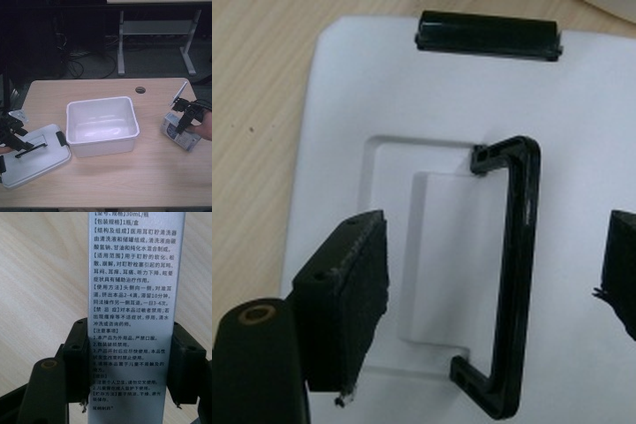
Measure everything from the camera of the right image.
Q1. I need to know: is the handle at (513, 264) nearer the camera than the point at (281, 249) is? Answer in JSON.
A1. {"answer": true}

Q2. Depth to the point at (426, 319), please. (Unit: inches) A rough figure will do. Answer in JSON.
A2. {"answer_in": 7}

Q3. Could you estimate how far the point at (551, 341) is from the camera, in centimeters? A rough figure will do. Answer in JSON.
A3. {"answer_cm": 17}

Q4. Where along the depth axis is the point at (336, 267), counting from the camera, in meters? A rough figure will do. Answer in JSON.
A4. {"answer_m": 0.08}

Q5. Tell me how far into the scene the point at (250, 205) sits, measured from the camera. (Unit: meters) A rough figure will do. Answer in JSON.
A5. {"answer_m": 0.22}

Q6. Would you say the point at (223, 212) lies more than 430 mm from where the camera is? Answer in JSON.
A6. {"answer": false}

